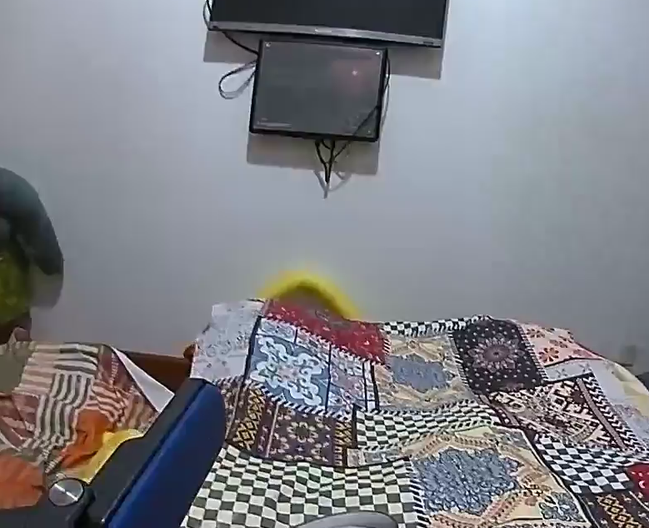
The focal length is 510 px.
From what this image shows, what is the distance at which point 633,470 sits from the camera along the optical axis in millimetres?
508

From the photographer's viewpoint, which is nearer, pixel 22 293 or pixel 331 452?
pixel 331 452

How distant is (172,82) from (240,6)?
32.6 centimetres

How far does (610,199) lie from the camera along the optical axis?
1.547m

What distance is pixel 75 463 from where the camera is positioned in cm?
77.5

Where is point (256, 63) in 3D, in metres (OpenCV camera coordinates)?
(-0.233, -0.612, 1.508)

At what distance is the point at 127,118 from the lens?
1.557m

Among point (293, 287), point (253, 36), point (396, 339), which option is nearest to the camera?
point (396, 339)

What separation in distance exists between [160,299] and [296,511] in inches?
51.38

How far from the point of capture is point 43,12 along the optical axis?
4.866ft

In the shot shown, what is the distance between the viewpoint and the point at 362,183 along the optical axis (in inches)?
62.08

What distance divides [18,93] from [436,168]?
1516 mm

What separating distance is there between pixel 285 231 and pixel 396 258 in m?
0.363

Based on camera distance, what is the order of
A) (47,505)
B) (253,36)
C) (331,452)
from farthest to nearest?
(253,36) > (331,452) > (47,505)

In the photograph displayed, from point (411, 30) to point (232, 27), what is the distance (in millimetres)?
543

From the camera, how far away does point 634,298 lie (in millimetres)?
1624

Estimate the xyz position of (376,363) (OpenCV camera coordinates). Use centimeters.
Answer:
(9.2, 18.0, 91.8)

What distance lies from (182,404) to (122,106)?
1.668 meters

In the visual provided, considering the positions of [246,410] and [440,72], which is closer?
[246,410]

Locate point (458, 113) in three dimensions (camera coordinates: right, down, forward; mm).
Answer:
(410, -474, 1513)

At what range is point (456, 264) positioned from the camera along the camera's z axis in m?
1.621

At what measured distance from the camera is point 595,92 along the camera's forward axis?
1.468 metres

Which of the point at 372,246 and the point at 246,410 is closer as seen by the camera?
the point at 246,410
